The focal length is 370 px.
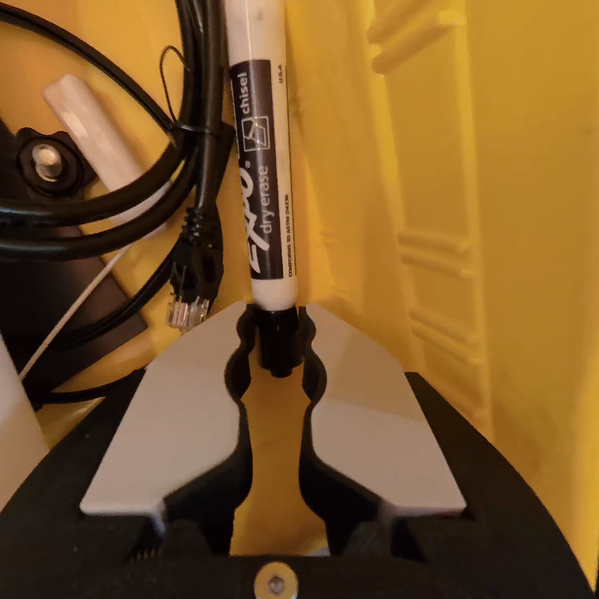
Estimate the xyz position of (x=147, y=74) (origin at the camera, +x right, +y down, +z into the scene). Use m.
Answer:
(-0.049, -0.070, 0.122)

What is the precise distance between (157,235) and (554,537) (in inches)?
5.24

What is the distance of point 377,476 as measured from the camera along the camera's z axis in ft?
0.217

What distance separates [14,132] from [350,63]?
101 mm

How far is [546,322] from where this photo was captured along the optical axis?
0.073 meters

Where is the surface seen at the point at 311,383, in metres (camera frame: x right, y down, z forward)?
(0.003, 0.025, 0.105)

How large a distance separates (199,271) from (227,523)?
93 mm

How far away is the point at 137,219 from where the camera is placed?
101mm

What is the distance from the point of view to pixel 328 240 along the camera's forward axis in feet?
0.472

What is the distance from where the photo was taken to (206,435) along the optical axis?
74 millimetres

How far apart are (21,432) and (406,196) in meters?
0.121

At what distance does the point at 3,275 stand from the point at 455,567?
5.67 inches

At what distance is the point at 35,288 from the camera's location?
4.70 inches

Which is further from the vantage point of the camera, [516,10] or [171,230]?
[171,230]

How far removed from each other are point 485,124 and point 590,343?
4.3 cm

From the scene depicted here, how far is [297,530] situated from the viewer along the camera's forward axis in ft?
0.423

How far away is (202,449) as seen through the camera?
0.231 ft

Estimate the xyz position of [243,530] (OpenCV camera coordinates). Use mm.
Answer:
(-22, 91, 133)

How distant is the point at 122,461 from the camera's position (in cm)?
6.7
